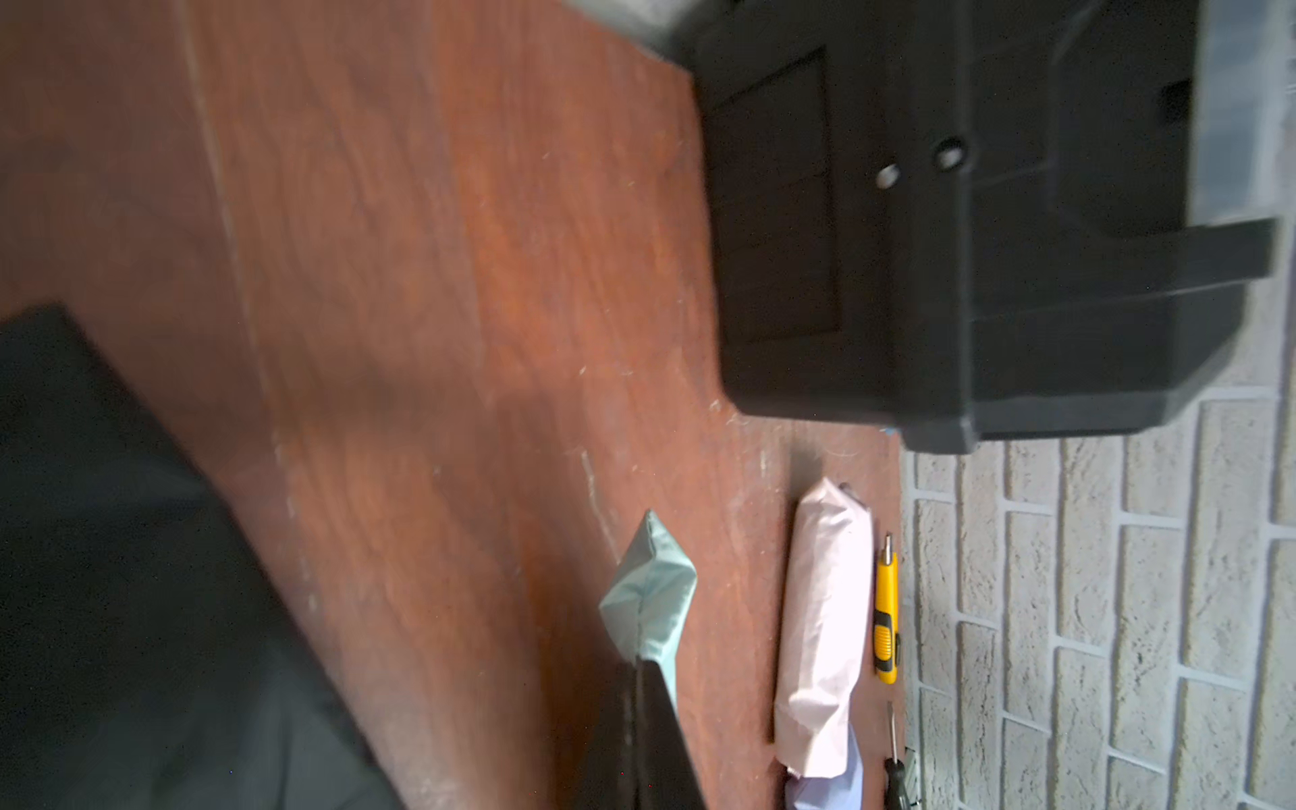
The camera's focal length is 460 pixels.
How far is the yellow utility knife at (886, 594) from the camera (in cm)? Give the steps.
True size: about 15.1 cm
Edges: (885, 682), (887, 534)
Size in pixels = sqrt((887 - 885)^2 + (682 - 534)^2) = 148 px
Depth = focal length * true size / size in pixels = 460 * 15.1 / 148 = 46.9 cm
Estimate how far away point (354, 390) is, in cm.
12.0
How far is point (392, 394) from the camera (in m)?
0.13
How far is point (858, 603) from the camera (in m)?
0.30
